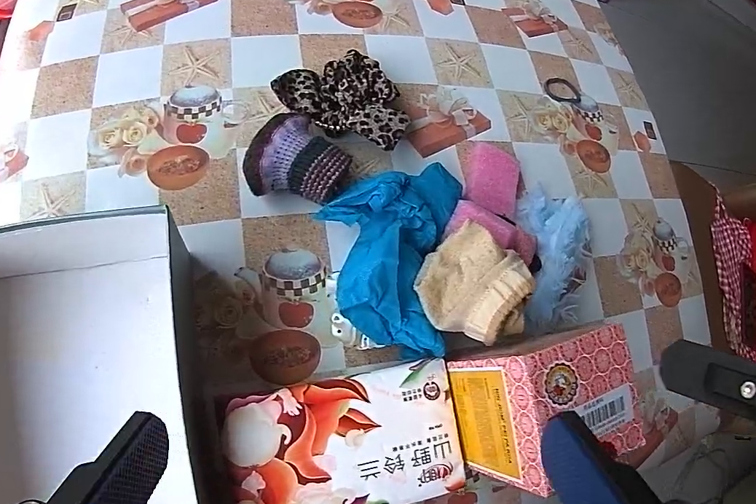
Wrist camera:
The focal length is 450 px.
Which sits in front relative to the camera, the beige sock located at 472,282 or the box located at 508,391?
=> Between the beige sock located at 472,282 and the box located at 508,391, the one that comes first in depth is the box.
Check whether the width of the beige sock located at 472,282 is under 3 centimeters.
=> no
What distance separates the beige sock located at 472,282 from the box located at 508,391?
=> The 3D distance between the beige sock located at 472,282 and the box located at 508,391 comes to 7.5 centimeters.
